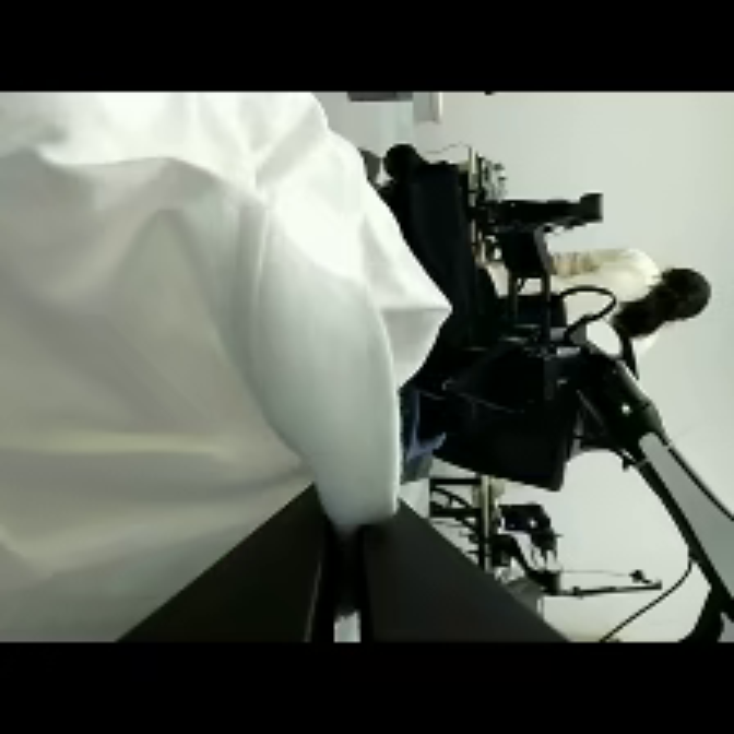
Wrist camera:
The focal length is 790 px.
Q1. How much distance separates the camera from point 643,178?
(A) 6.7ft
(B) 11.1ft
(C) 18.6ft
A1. B

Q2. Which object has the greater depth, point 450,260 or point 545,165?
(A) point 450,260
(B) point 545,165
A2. B

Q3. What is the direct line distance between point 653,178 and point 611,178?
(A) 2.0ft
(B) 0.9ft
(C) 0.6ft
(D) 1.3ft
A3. C

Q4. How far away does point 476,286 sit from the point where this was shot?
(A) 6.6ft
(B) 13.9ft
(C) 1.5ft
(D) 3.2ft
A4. D

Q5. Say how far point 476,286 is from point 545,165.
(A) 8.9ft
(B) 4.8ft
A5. A

